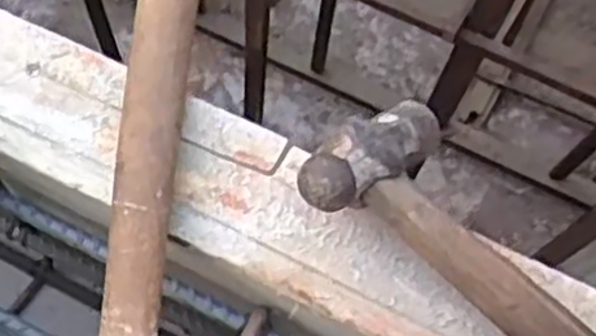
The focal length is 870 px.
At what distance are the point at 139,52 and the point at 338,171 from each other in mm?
127

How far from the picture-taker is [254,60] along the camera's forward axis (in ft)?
8.946

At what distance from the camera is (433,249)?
1.312ft

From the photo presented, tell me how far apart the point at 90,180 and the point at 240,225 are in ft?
0.263

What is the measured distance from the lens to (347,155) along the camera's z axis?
400 mm

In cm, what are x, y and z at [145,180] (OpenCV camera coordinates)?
(-7.3, 0.6, 41.2)

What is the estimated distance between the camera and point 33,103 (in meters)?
0.448

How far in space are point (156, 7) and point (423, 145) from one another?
15.2cm

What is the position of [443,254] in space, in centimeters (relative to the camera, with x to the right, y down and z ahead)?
(6.5, 4.0, 39.9)

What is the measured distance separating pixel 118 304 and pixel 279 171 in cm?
10.6

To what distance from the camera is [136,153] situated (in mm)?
416

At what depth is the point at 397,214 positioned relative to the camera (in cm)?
40.3

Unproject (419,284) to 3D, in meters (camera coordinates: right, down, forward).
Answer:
(0.058, 0.056, 0.423)

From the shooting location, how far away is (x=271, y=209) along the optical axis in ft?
1.423

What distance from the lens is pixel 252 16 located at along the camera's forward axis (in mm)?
2515

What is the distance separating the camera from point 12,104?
44.7 cm

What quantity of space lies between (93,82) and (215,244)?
0.108m

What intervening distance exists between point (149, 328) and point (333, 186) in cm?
10.5
